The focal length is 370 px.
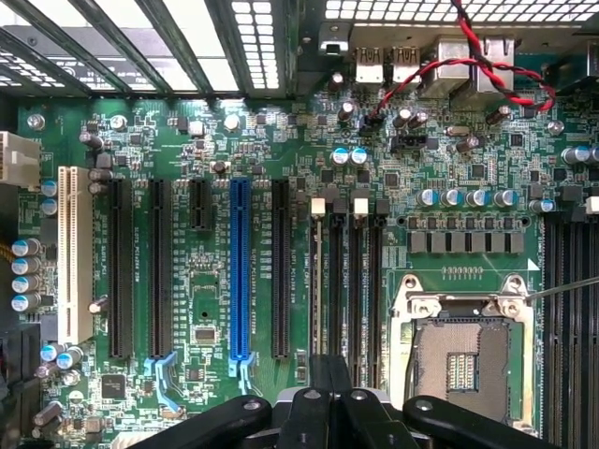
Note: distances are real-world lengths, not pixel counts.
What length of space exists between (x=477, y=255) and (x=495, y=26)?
108 mm

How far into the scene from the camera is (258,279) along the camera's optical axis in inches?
7.54

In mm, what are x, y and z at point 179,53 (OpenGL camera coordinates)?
(-47, 68, -143)

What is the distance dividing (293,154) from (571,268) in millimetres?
157

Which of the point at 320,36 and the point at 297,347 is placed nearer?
the point at 320,36

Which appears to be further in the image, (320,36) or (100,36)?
(320,36)

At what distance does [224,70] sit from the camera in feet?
0.53

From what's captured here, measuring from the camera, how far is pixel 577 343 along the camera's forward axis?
0.19 meters

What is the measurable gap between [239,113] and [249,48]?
0.183 feet

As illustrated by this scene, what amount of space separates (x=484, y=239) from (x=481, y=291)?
0.03 m

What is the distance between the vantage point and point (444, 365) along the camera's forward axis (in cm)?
19.2

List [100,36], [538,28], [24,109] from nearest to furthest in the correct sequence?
[100,36] < [538,28] < [24,109]

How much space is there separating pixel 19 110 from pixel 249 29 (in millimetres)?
143

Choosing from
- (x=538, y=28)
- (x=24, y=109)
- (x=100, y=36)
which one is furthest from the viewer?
(x=24, y=109)

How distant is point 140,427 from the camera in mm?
190

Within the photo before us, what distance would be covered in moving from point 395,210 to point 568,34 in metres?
0.11

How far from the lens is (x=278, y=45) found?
0.14 meters

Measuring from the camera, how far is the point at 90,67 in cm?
15.6

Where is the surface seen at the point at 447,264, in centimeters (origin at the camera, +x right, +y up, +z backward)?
(7.8, -1.9, -19.3)

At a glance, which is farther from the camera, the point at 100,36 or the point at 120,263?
the point at 120,263

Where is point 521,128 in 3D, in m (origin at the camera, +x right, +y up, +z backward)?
(0.118, 0.053, -0.194)

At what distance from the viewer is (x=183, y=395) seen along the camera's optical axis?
19.1 cm

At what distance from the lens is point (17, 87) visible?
0.17 metres
